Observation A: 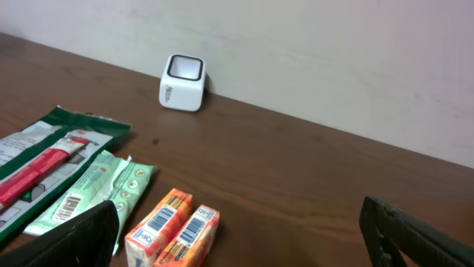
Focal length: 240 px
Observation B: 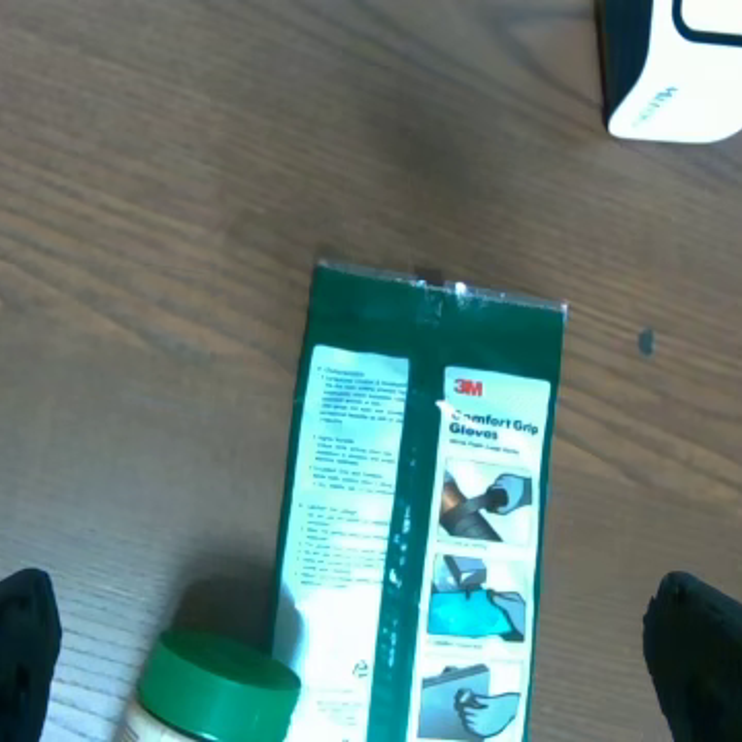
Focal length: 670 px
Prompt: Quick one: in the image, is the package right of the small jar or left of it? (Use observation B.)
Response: right

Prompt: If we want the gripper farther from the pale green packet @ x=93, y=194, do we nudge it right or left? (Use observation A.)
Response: right

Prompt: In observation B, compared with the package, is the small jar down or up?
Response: down

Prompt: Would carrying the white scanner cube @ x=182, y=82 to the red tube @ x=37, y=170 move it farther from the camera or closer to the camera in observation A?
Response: closer

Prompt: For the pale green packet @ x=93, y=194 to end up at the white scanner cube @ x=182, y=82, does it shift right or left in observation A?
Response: right

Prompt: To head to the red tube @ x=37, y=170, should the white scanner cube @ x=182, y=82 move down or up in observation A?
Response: down

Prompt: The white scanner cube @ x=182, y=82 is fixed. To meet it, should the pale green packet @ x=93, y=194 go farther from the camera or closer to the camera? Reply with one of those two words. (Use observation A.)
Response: farther

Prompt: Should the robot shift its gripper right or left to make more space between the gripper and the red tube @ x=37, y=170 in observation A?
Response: right

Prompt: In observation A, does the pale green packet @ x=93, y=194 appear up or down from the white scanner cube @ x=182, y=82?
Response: down

